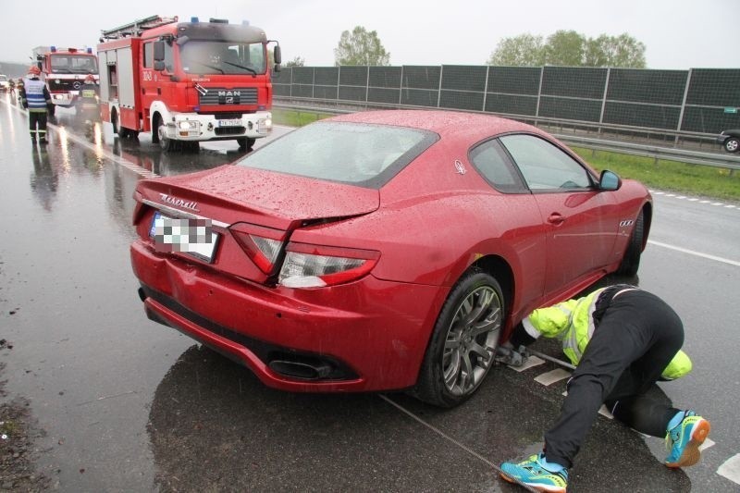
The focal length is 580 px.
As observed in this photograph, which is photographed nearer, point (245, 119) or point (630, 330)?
point (630, 330)

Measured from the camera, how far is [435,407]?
3.00 m

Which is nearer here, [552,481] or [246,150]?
[552,481]

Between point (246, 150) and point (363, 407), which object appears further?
point (246, 150)

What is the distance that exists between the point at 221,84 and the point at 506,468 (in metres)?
11.8

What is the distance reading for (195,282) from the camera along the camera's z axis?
2.71 m

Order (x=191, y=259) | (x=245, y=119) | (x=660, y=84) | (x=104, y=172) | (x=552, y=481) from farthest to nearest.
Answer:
(x=660, y=84)
(x=245, y=119)
(x=104, y=172)
(x=191, y=259)
(x=552, y=481)

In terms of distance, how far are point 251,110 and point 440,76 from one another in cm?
1355

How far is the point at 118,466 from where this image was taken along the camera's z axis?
2.46 m

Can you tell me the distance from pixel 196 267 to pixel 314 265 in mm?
705

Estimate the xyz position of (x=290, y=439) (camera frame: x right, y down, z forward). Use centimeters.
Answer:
(-37, 90, 269)

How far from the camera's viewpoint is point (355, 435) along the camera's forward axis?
9.05ft

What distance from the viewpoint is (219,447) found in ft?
8.60

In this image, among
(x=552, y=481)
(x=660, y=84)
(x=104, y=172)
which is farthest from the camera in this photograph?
(x=660, y=84)

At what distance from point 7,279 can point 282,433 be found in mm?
3150

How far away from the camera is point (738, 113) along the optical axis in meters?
16.8

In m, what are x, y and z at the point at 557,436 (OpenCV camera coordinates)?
(0.79, 0.80, 2.44)

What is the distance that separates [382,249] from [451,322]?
0.58 m

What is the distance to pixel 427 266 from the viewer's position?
2596mm

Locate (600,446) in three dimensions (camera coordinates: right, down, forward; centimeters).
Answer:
(111, 96, 277)

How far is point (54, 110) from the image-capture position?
80.3ft

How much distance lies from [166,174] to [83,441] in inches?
321

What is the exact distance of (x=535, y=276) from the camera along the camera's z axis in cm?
345
